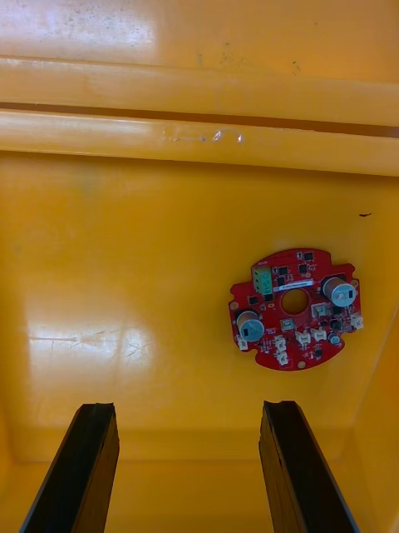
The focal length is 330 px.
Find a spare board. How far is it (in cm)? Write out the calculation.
Pixel: (295, 308)
Edge pixels: (231, 315), (359, 303)
Size in pixels = sqrt((359 - 231)**2 + (315 - 303)**2) = 129 px
True size ~ 9.0 cm
Depth = focal length * true size / size in pixels = 330 * 9.0 / 129 = 23.0 cm
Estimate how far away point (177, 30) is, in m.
0.169
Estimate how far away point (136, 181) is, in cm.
19.8
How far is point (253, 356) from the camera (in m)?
0.254
